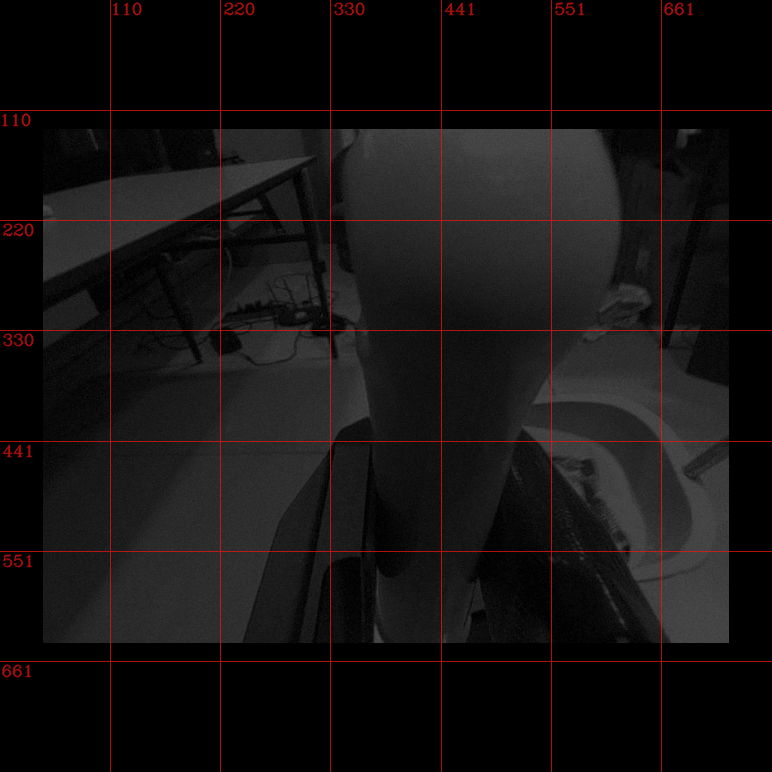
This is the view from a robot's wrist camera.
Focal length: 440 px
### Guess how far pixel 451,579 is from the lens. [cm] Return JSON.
{"answer_cm": 7.5}

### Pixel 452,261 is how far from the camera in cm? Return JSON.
{"answer_cm": 5.4}

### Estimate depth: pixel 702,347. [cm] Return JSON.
{"answer_cm": 119.2}

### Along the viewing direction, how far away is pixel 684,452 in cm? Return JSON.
{"answer_cm": 49.6}

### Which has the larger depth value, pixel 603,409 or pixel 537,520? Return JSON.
{"answer": "pixel 603,409"}

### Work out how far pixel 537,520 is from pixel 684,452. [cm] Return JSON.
{"answer_cm": 53.8}

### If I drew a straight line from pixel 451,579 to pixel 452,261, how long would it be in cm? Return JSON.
{"answer_cm": 5.3}

